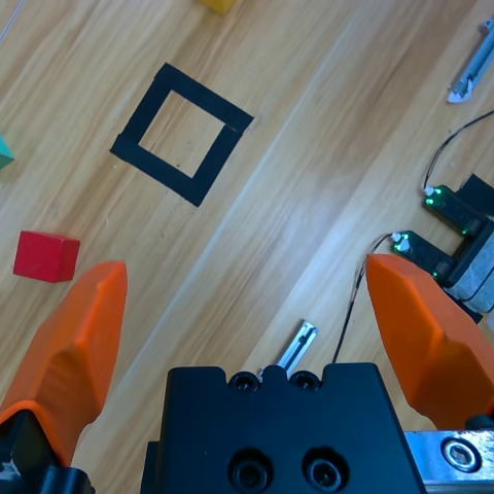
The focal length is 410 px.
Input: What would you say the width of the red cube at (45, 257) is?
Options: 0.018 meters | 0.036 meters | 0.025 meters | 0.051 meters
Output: 0.051 meters
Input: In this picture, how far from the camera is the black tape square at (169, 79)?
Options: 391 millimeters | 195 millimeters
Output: 391 millimeters
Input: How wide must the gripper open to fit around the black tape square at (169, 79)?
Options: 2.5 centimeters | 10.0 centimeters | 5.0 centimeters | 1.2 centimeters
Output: 10.0 centimeters
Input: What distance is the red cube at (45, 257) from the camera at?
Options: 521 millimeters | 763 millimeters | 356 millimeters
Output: 356 millimeters
